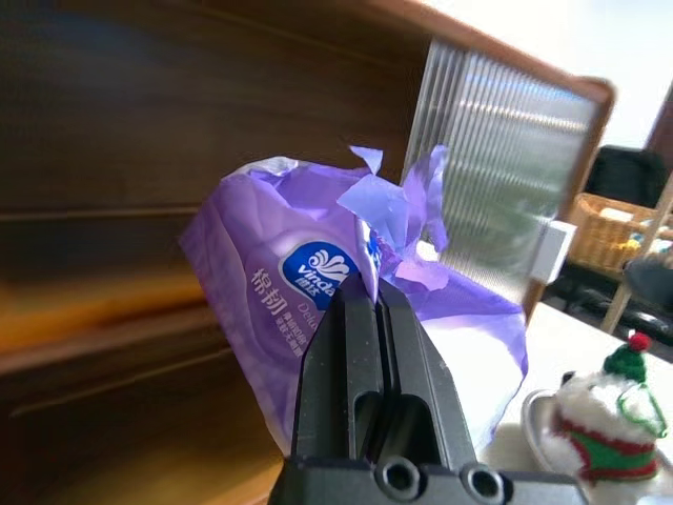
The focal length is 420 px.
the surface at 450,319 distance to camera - 12.4 cm
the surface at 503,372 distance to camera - 11.4 cm
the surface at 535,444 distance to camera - 37.2 cm
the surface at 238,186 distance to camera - 14.6 cm
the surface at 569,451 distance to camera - 35.5 cm
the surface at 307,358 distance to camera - 7.5 cm
